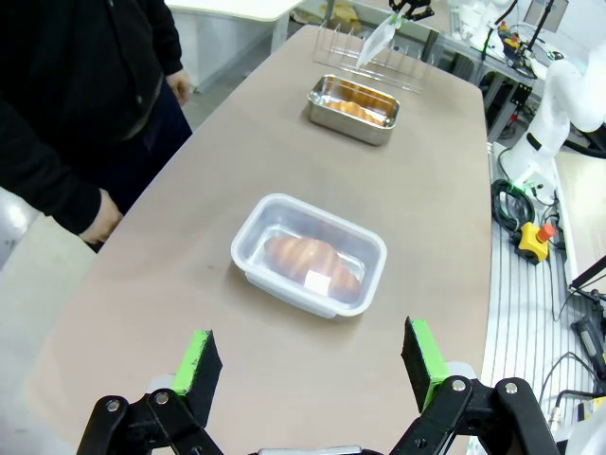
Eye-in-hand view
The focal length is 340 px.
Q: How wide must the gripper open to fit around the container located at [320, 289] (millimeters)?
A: 136 millimeters
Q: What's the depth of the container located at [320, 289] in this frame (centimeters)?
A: 45.0 centimeters
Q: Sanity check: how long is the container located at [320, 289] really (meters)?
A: 0.197 meters
